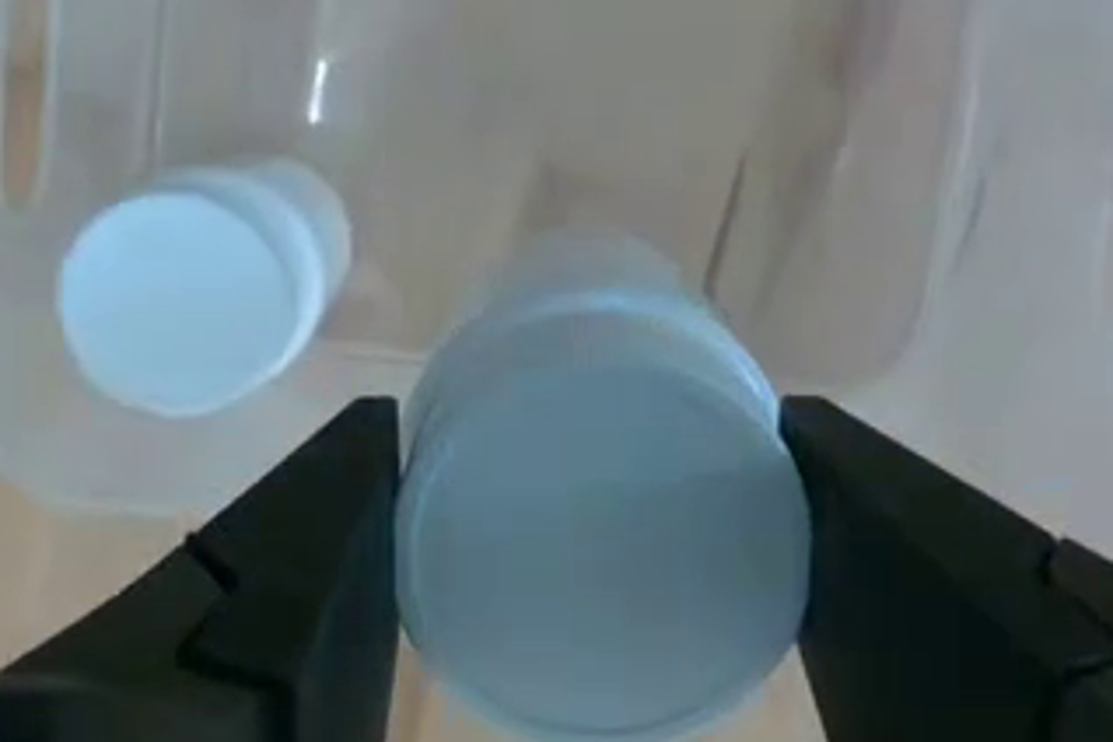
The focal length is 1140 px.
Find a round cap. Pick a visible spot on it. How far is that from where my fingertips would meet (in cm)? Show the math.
Where the fingertips would meet: at (611, 468), depth ≈ 10.9 cm
Round cap: at (187, 295), depth ≈ 17.4 cm
Ahead = object depth − fingertip depth = 17.4 − 10.9 = 6.5 cm
Right of the fingertips ≈ -5.9 cm
Down from the fingertips ≈ -1.5 cm
Straight-line distance = √(ahead² + right² + down²) = √(6.5² + (-5.9)² + (-1.5)²) = 8.9 cm
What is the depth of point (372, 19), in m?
0.245
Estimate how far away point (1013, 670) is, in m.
0.066
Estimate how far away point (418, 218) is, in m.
0.252
